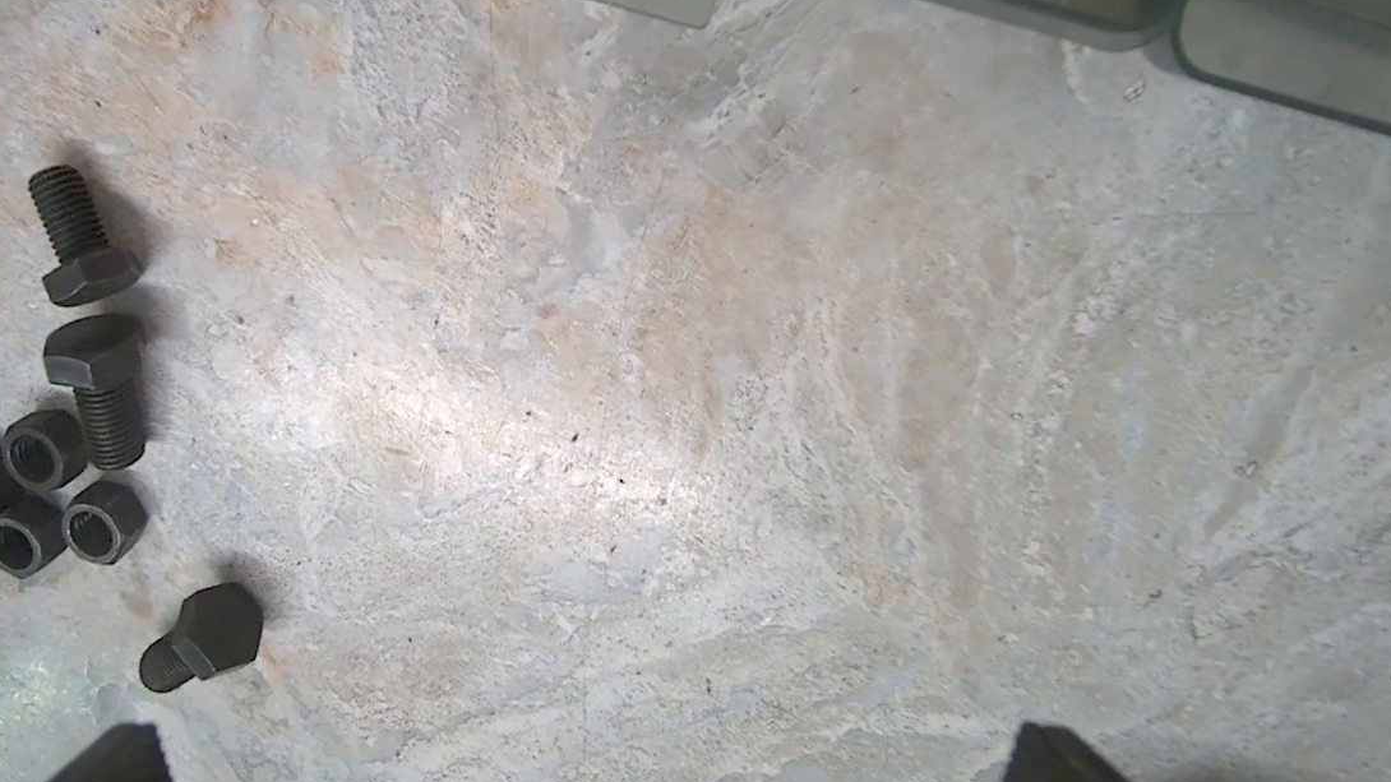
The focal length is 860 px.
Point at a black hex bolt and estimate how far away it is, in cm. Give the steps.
Position in the image: (100, 267)
Endpoints: (44, 170), (101, 298)
Size in pixels = sqrt((101 - 44)^2 + (298 - 170)^2) = 140 px
Real size: about 3.7 cm
Depth = focal length * real size / size in pixels = 860 * 3.7 / 140 = 22.7 cm
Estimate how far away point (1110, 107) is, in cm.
19.9
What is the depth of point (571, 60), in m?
0.217
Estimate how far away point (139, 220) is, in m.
0.250
